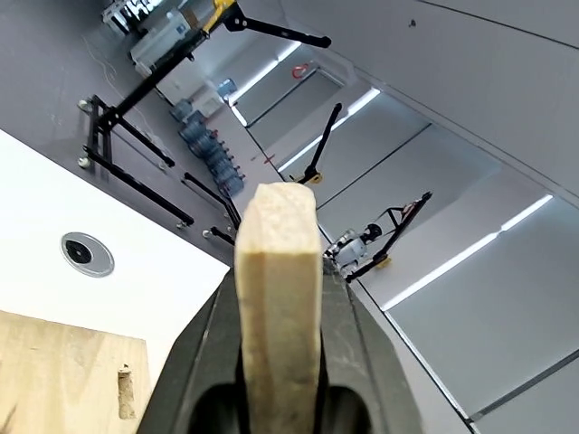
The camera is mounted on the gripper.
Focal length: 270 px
Question: In this image, which is closer: the leg @ (278,297) or point (89,149)?
Answer: the leg @ (278,297)

Question: i need the depth for point (84,260)
Report lengths in cm.
Answer: 29.4 cm

Question: Depth of point (119,217) from the viewer? Report lengths in cm.
Answer: 39.4 cm

Question: Let me check the distance from the leg @ (278,297) to point (89,149). Report lengths in cm.
Answer: 205.8 cm

